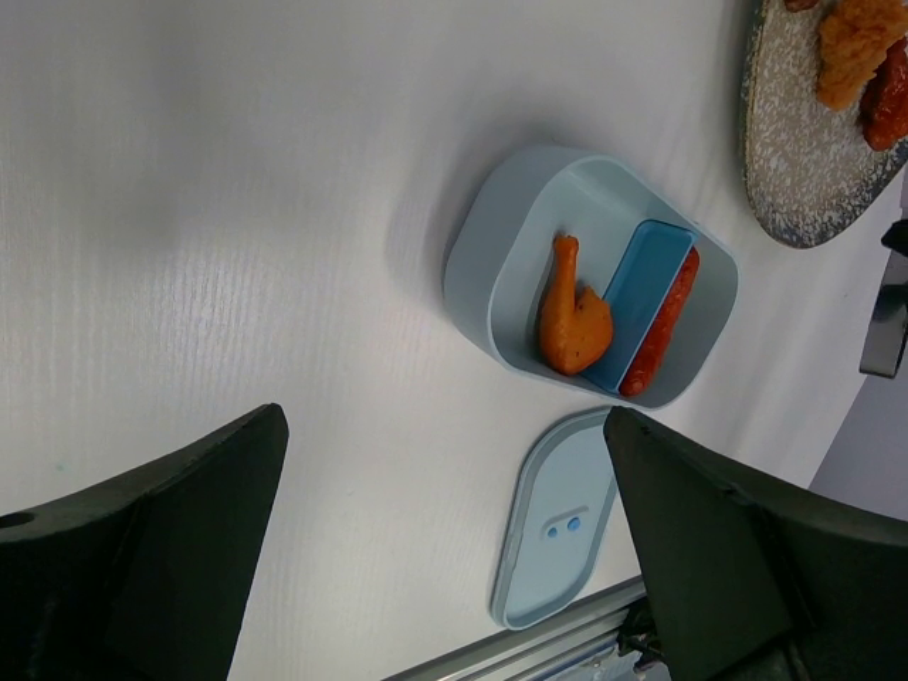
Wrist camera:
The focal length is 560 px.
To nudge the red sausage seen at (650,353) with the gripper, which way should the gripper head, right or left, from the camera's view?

right

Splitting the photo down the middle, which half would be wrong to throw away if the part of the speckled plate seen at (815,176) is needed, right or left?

right

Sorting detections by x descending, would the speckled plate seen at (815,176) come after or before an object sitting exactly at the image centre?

before

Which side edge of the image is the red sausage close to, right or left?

right

